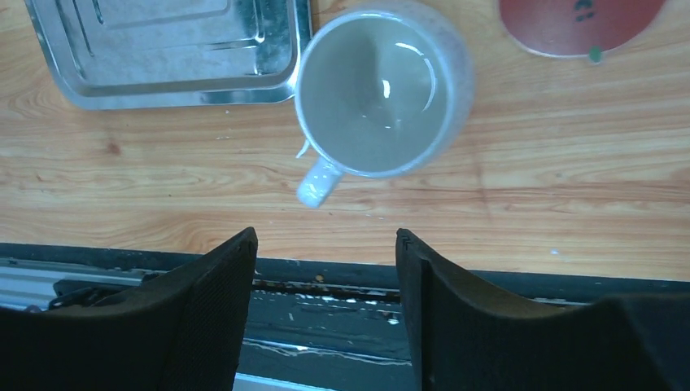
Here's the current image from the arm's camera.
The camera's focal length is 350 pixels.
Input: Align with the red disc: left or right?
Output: Confirmed: right.
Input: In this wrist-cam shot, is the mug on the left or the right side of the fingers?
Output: Hmm, right.
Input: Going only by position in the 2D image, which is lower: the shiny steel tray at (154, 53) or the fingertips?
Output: The fingertips are lower in the 2D image.
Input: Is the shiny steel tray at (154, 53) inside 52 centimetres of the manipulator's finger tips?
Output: yes
